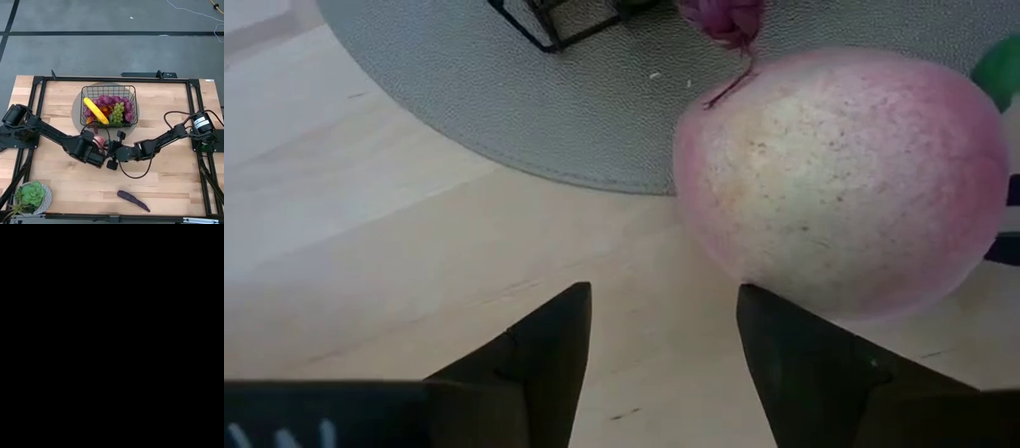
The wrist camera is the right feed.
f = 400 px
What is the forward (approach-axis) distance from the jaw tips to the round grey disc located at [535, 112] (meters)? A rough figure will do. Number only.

0.06

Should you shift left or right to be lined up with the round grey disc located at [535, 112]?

left

